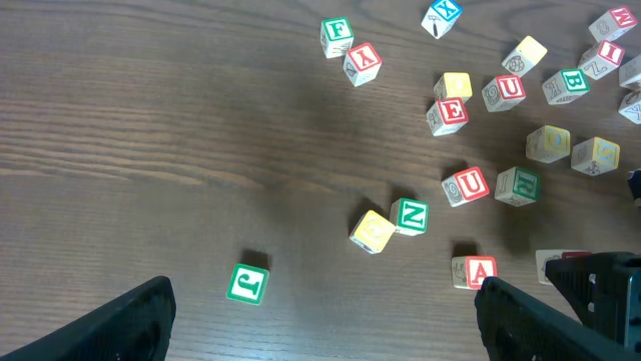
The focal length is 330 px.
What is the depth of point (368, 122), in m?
0.372
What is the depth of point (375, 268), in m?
0.329
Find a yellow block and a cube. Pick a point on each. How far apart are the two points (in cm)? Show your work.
Yellow block: pixel (531, 48), depth ~ 38.5 cm
Cube: pixel (247, 284), depth ~ 28.5 cm
Difference across the image ~ 40.1 cm
Depth difference = 38.5 - 28.5 = 10.0 cm
Straight-line distance = sqrt(difference across the image**2 + depth difference**2) = sqrt(40.1**2 + 10.0**2) = 41.3 cm
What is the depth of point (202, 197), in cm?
33.2
